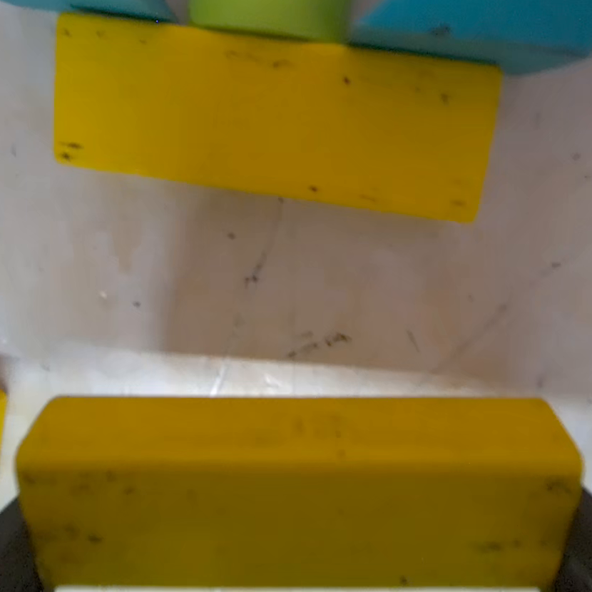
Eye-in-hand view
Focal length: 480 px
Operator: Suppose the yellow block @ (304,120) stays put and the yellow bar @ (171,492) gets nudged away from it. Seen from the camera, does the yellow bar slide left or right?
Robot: left
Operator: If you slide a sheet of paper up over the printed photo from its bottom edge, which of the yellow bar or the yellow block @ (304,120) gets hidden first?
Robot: the yellow bar
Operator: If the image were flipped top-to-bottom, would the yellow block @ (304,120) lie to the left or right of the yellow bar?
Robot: right
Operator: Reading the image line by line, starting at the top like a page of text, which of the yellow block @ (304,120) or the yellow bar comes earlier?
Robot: the yellow block
